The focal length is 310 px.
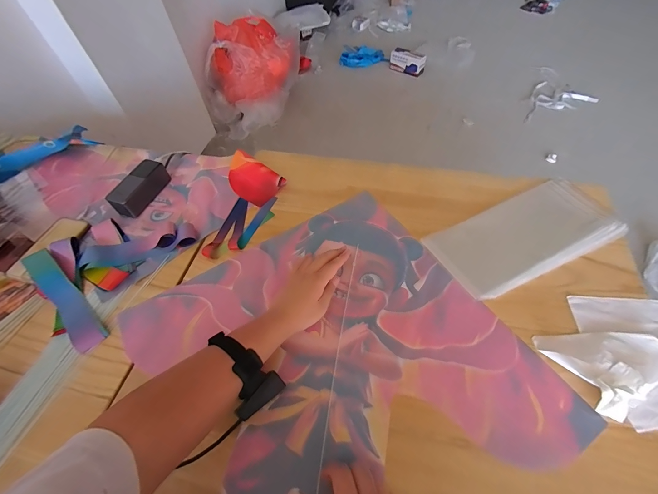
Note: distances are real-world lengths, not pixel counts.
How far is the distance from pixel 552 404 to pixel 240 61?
178.4 cm

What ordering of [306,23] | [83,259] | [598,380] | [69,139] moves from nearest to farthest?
[598,380], [83,259], [69,139], [306,23]

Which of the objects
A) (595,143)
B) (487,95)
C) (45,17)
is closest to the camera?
(45,17)

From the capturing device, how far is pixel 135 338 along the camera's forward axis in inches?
19.93

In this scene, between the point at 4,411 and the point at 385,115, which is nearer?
the point at 4,411

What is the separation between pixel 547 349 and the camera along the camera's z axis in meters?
0.45

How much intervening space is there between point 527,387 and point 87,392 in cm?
64.2

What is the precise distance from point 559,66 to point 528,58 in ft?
0.59

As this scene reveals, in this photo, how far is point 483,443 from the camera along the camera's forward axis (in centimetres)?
39.7

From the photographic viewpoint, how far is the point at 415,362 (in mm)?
461

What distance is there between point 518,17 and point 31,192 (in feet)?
9.29

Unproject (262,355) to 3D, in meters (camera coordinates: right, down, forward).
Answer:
(-0.090, 0.148, 0.421)

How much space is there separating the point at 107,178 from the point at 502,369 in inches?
34.61

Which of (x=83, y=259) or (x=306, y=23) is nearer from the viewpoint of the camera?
(x=83, y=259)

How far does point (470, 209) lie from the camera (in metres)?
0.62

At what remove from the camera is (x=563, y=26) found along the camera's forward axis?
1994 millimetres

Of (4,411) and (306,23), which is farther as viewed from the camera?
(306,23)

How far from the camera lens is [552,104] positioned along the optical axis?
1.58 meters

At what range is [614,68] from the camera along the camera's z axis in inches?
66.13

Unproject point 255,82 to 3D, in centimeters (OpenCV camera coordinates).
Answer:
(-37.7, -84.4, 159.4)

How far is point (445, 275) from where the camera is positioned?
539 millimetres

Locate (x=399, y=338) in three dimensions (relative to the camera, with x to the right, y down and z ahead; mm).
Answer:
(110, 142, 483)

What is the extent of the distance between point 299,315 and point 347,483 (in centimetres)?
21.1
